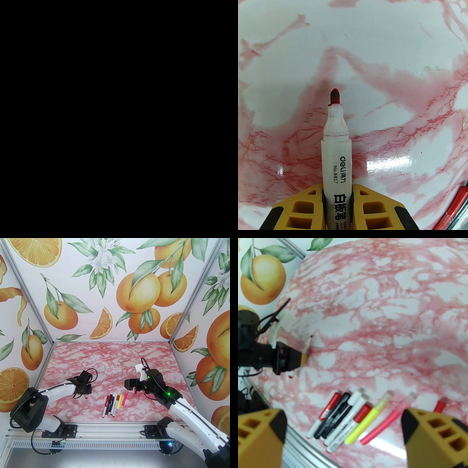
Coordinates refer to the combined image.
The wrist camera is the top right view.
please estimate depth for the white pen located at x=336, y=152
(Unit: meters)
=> 0.071 meters
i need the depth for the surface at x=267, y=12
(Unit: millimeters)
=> 66 millimeters
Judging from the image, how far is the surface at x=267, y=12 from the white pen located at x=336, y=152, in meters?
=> 0.095 meters
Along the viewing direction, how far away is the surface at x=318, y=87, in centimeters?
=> 8.1 centimeters
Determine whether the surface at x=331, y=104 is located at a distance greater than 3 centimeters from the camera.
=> yes
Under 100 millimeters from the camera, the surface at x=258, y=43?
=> yes
